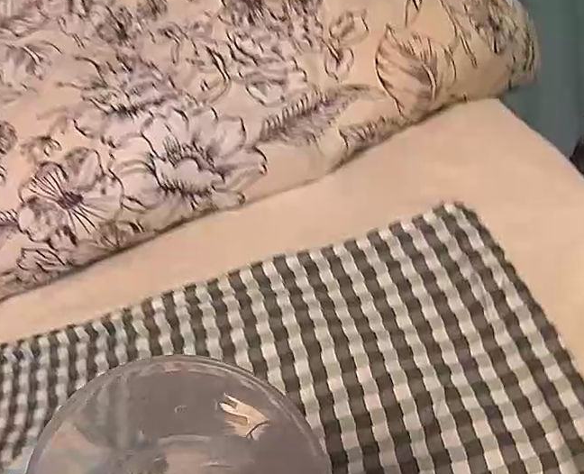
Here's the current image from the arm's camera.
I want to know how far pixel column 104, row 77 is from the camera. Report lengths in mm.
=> Roughly 550 mm from the viewpoint.
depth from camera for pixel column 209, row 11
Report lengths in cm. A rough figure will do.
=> Roughly 56 cm from the viewpoint.
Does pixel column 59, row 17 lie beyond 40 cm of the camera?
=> yes
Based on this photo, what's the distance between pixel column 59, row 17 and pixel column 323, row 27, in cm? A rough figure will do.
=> It's about 34 cm.
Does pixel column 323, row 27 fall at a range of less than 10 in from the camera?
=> no
